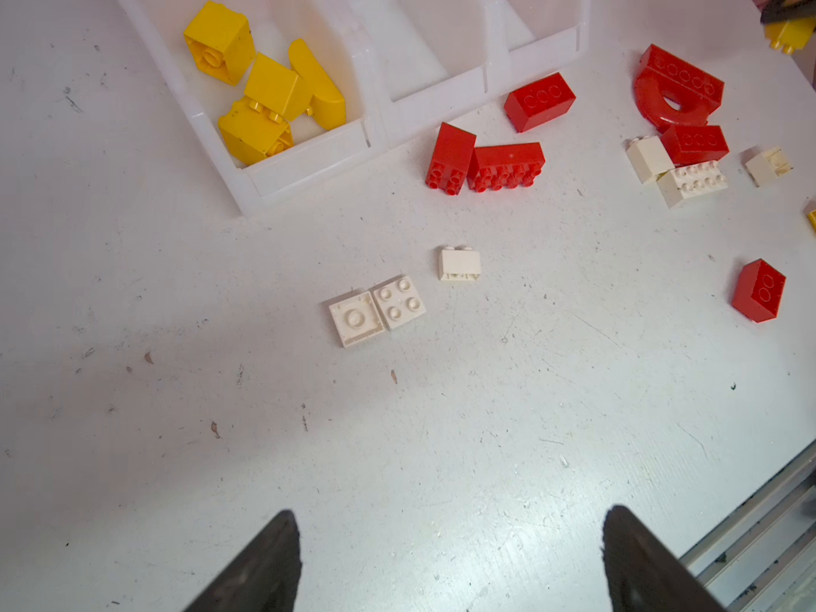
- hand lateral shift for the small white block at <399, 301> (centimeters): left: 3.4
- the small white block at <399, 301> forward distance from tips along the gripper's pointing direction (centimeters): 21.4
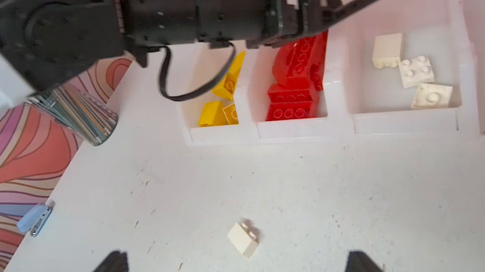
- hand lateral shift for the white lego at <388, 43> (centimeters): right: 20.5
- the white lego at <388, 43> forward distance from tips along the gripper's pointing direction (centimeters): 31.4
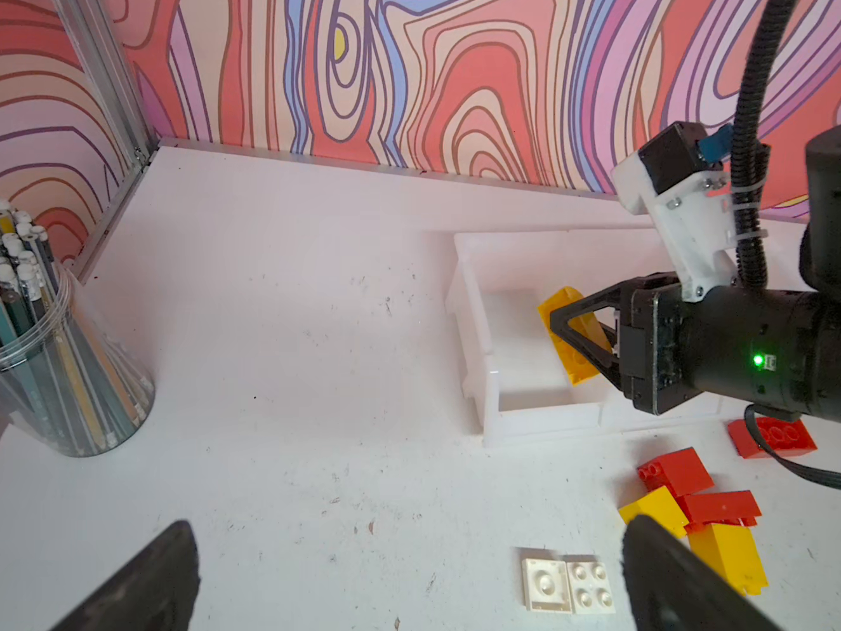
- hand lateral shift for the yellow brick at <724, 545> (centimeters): right: 25.3
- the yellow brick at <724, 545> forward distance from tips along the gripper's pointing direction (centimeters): 15.4
